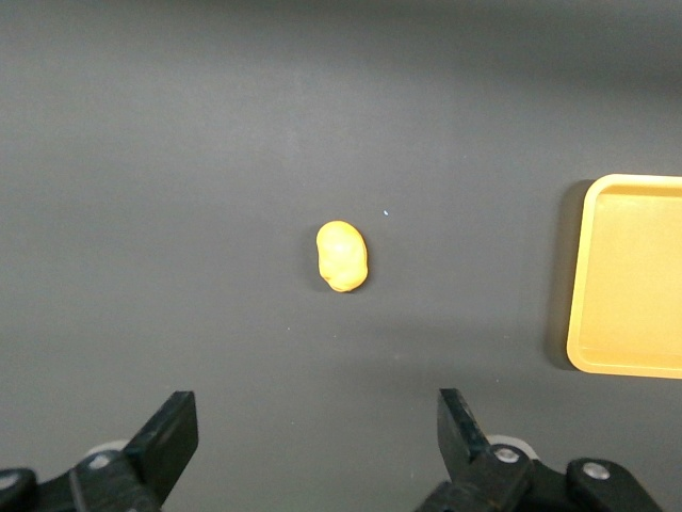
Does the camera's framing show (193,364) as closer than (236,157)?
No

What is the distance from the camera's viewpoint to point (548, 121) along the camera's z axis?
0.54 metres

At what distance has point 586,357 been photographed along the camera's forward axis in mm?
558

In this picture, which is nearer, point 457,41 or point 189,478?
point 457,41

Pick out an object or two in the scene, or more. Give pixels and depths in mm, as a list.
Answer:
- potato (341, 257): 535 mm

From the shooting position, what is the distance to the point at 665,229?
1.790ft

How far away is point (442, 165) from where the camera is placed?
1.826ft

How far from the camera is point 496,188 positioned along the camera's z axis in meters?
0.56

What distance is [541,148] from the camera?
21.49 inches

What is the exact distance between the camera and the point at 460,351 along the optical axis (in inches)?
23.11

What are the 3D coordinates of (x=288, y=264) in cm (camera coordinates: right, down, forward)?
(-7.9, 0.5, 58.6)

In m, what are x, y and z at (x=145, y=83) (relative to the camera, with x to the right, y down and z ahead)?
(-0.274, -0.244, 0.565)

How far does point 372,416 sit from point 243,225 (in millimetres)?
335

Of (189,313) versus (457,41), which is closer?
(457,41)

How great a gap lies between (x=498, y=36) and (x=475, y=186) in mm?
193

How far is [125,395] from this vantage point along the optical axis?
2.053 ft

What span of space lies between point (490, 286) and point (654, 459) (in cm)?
34.9

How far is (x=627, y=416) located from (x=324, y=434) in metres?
0.44
